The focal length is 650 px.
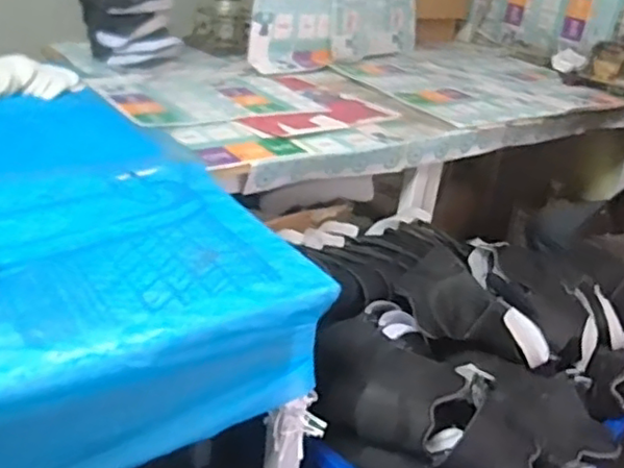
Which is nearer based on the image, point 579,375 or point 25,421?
point 25,421

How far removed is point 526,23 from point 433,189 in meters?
1.268

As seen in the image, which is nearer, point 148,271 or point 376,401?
point 148,271

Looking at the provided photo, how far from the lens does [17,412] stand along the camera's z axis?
631 mm

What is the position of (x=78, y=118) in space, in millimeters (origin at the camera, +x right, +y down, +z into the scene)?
(-467, -231, 1301)

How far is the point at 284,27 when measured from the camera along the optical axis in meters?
1.818

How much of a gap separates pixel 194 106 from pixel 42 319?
0.836 m

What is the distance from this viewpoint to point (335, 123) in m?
1.425

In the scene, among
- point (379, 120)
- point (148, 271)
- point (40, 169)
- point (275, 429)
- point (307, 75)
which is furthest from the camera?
point (307, 75)

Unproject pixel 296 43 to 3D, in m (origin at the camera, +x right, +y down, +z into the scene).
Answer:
(-0.045, -0.548, 1.876)

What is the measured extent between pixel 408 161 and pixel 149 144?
571 millimetres

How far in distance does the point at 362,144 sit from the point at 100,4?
0.879 meters

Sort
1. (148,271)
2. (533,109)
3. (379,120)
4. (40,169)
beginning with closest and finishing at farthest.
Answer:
(148,271)
(40,169)
(379,120)
(533,109)

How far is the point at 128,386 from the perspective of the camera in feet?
2.267

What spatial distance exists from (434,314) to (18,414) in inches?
28.50

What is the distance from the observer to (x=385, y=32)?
7.131 ft

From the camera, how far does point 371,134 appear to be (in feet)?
4.595

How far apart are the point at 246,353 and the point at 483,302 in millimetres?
518

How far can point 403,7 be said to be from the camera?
2.249 meters

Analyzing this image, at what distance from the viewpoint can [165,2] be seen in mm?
1733

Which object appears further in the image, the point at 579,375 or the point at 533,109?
the point at 533,109

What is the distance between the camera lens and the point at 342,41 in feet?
6.589

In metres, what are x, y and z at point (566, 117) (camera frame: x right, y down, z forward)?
(0.666, -0.305, 1.705)
